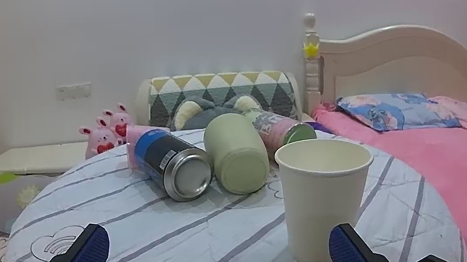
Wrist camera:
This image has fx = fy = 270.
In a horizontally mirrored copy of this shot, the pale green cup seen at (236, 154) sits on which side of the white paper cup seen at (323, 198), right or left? right
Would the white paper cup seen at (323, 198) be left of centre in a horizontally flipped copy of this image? yes
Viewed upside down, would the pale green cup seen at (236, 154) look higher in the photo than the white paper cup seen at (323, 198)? no
